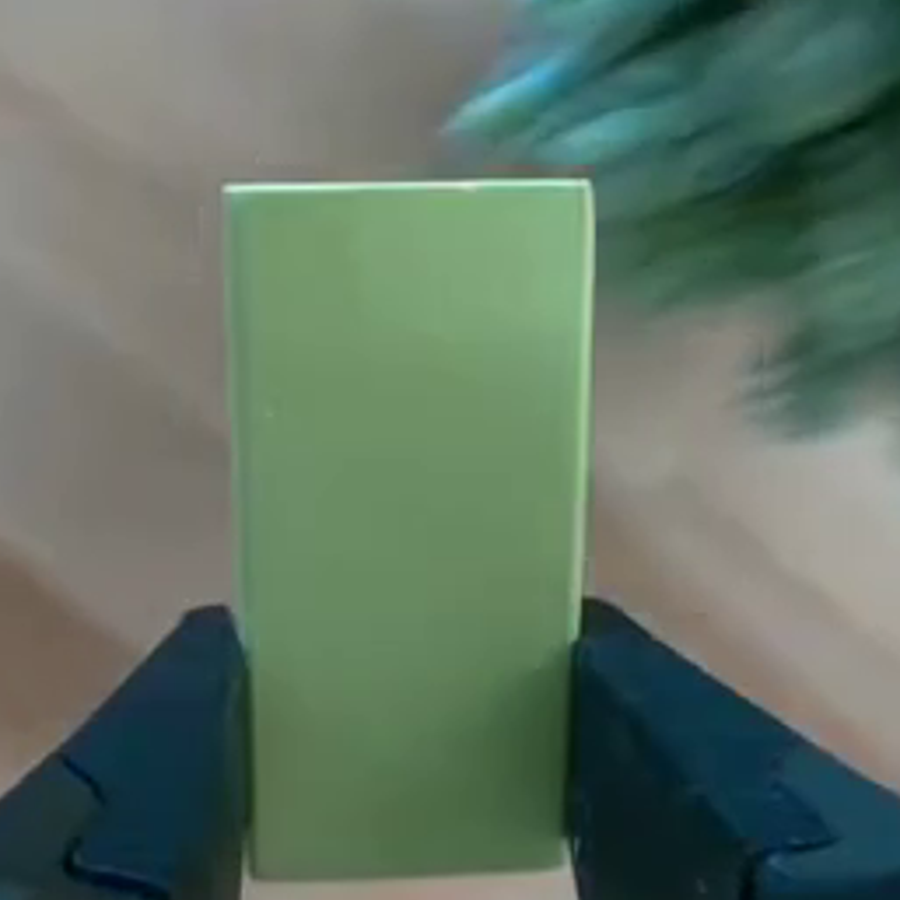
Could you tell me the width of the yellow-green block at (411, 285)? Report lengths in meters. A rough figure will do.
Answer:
Around 0.03 meters across.
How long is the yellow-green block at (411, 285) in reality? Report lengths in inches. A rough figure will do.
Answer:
2 inches or so.
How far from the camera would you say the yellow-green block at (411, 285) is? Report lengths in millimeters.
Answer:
It's 91 millimeters away.
